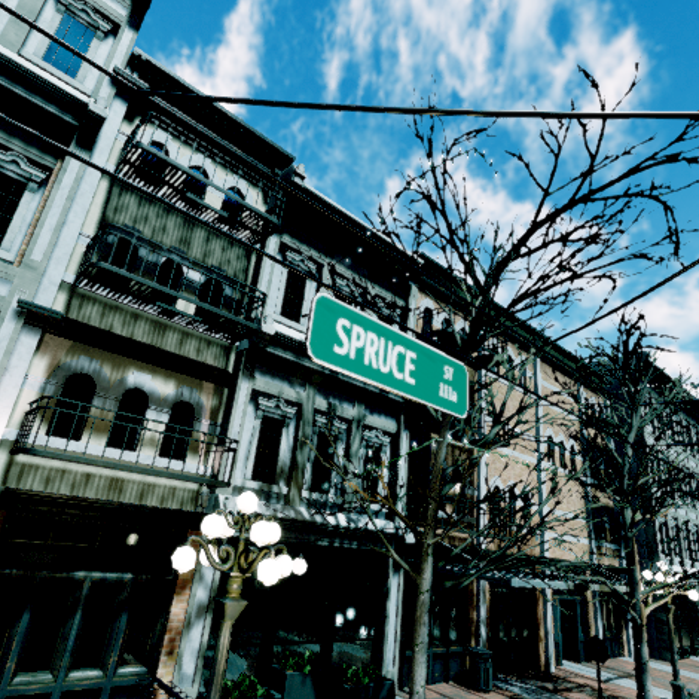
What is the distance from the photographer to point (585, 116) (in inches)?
81.4

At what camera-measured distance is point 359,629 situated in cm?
1121

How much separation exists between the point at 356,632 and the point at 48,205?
10940 millimetres

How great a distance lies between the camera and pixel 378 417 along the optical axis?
503 inches

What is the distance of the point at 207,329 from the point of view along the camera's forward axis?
9.78 metres

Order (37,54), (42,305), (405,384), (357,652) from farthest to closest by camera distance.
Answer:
(357,652) → (37,54) → (42,305) → (405,384)

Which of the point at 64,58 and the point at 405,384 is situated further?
the point at 64,58

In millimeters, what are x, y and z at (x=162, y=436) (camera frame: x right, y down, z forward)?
(-3666, 1682, 9208)

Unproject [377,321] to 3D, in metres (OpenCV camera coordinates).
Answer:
(0.19, -0.21, 3.49)

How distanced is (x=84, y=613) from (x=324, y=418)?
592cm

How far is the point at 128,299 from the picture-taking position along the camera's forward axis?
893 centimetres

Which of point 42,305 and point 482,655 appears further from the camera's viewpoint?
point 482,655

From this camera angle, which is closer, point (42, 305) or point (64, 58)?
point (42, 305)

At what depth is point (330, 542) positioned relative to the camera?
10809 millimetres

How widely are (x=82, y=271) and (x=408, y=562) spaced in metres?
10.4

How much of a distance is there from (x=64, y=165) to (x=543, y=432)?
18.2 m

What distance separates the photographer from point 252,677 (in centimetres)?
873

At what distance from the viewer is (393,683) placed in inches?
420

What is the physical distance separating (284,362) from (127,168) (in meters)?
5.23

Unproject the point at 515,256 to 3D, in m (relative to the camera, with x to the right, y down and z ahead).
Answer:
(2.79, -1.59, 8.15)

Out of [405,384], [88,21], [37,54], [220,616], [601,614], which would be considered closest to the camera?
[405,384]

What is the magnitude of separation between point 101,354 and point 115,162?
396cm

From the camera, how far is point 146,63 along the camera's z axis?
9776 mm
